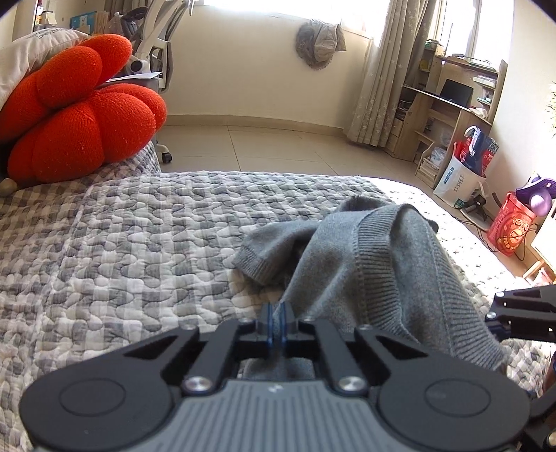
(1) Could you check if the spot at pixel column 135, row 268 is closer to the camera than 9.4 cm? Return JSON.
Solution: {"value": false}
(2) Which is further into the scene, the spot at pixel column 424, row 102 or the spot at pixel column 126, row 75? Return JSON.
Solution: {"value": "spot at pixel column 424, row 102"}
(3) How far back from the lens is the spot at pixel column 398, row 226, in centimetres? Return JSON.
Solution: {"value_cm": 17.7}
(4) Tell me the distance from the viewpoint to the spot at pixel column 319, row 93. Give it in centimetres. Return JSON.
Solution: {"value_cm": 211.0}
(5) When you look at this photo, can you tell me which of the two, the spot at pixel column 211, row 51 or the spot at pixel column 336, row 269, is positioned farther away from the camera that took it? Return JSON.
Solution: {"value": "spot at pixel column 211, row 51"}
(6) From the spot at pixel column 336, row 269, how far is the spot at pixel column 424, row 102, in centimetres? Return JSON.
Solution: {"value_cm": 251.7}
